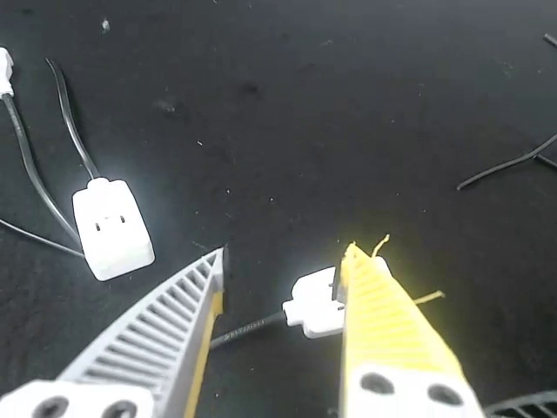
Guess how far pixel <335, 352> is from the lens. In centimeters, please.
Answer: Pixel <335, 352> has a depth from the camera of 19.7 cm.
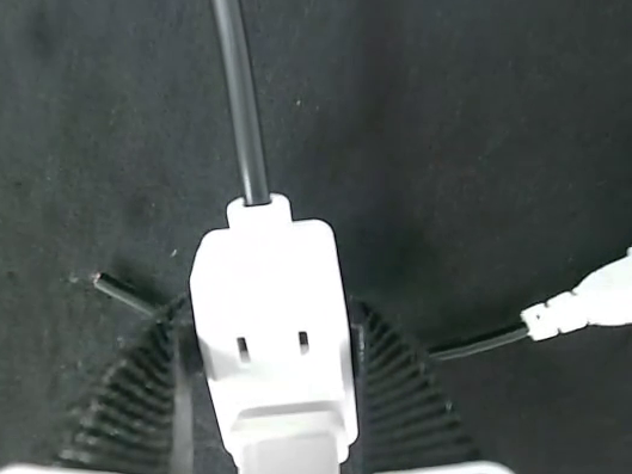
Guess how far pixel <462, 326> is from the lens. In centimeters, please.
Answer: Pixel <462, 326> has a depth from the camera of 16.0 cm.
